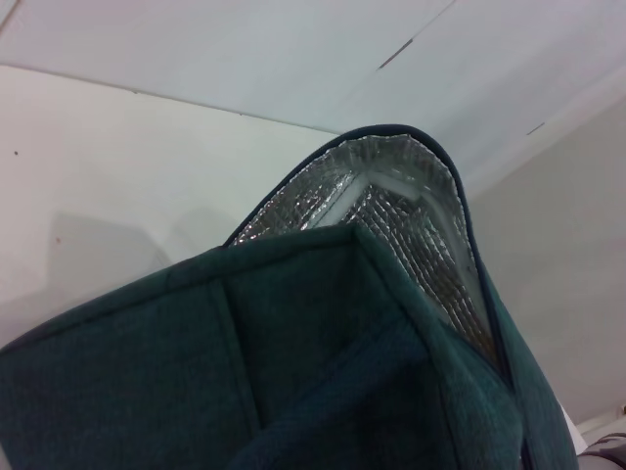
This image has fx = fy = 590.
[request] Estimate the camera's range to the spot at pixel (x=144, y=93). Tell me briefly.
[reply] It's 468 millimetres away.
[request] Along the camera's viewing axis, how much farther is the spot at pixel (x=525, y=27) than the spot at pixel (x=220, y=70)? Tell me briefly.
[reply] Around 209 millimetres deeper.
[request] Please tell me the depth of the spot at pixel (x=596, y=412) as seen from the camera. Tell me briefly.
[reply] Looks like 1480 millimetres.
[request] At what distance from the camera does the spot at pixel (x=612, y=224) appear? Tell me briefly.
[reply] It's 1368 millimetres away.
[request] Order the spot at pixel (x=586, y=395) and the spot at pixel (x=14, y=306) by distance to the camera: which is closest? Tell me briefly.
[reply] The spot at pixel (x=14, y=306), it seems.
